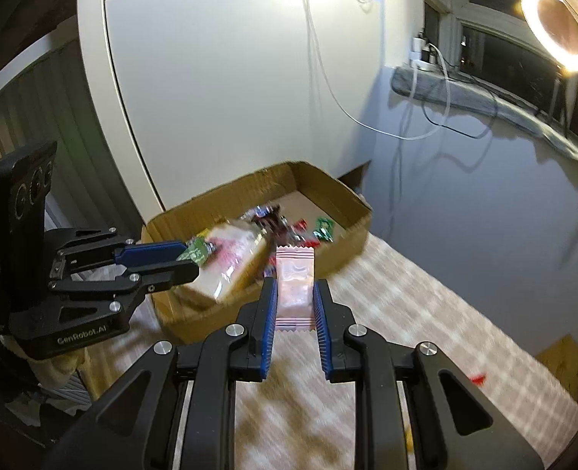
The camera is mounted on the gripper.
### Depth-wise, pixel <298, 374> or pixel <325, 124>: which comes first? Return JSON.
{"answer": "pixel <298, 374>"}

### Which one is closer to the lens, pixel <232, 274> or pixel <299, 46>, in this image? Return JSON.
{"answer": "pixel <232, 274>"}

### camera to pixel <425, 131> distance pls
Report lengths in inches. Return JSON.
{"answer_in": 20.1}

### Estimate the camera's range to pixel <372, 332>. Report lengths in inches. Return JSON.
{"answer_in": 3.1}

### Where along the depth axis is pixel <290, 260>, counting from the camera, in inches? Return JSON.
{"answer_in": 5.2}

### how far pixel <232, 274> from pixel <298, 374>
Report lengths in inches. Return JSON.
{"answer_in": 4.8}

